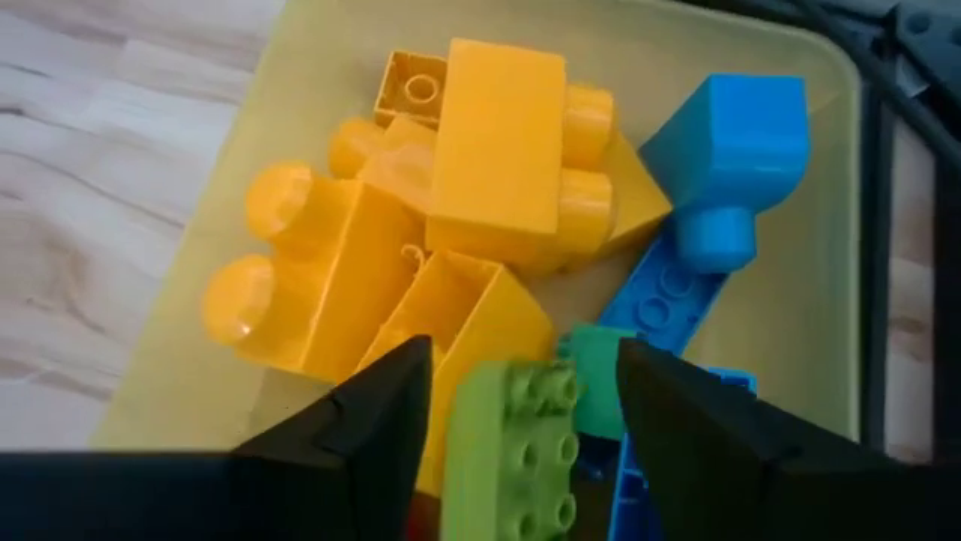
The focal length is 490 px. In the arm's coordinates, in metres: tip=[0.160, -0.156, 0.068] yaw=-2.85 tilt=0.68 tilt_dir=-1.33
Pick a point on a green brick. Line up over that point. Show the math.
Green brick: pixel (511, 436)
Spot straight below the gripper: (518, 369)
Offset right in the image: about -0.002 m
Offset up in the image: about -0.016 m
Image right, in the arm's axes = (cos(yaw), sin(yaw)) = (cos(-2.85), sin(-2.85)) = (-0.958, -0.287)
Image up, in the arm's axes = (-sin(yaw), cos(yaw)) = (0.287, -0.958)
Move = offset right * image right + offset up * image up = -0.002 * (-0.958, -0.287) + (-0.016) * (0.287, -0.958) = (-0.003, 0.016) m
Goal = tip + move = (0.160, -0.156) + (-0.003, 0.016) = (0.157, -0.140) m
Length of the move = sqrt((-0.003)^2 + 0.016^2) = 0.016 m
Already lined up (within 0.02 m)? 0.016 < 0.02, so yes
